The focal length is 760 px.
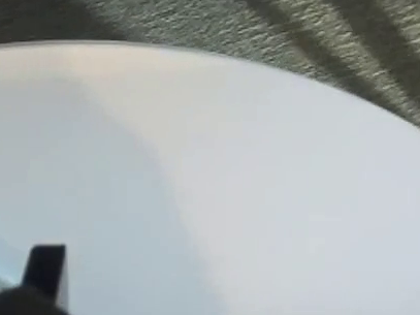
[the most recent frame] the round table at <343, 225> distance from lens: 565 mm
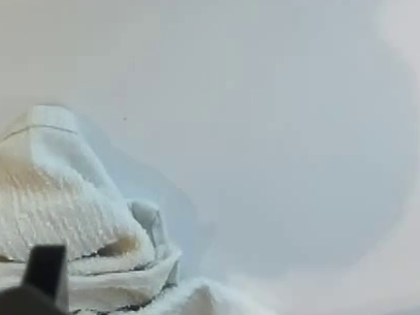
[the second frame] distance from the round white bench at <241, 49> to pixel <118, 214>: 107 mm
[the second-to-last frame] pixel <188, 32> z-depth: 1231 mm
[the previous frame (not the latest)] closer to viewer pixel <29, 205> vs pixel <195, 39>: pixel <29, 205>
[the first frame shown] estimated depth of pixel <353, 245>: 571 mm
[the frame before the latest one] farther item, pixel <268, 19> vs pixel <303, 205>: pixel <268, 19>
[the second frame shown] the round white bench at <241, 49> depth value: 397 mm
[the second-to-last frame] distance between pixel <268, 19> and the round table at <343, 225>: 736 mm
